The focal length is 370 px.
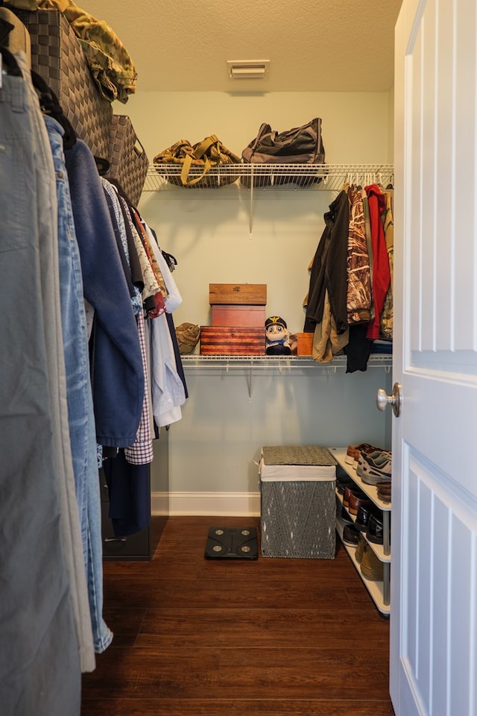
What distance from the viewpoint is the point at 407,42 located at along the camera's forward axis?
90 cm

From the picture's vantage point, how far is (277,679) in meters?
1.17

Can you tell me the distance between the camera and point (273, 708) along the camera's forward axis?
1.07 meters

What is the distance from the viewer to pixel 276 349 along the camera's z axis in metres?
2.05

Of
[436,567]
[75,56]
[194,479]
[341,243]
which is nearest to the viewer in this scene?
[436,567]

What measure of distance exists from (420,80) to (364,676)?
1665mm

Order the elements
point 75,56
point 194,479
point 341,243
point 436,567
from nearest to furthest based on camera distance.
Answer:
point 436,567, point 75,56, point 341,243, point 194,479

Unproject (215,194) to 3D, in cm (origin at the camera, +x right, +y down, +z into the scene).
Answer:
(-14, -98, 221)

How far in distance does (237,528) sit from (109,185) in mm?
1827

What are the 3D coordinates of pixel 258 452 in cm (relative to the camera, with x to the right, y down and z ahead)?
(13, 58, 228)

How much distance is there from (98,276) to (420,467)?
0.82 m

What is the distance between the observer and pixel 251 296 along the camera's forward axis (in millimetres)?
1989

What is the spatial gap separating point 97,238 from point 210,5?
1.58 m

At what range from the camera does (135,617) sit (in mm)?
1426

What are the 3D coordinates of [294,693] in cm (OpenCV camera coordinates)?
(17, 102, 112)

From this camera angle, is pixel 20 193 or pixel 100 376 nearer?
pixel 20 193

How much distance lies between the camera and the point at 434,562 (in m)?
0.74

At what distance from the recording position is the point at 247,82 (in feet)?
6.90

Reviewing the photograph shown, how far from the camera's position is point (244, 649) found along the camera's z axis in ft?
4.18

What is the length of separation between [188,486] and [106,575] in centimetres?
70

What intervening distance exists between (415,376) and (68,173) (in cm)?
89

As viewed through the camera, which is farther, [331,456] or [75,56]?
[331,456]

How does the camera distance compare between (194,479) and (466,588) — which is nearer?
(466,588)
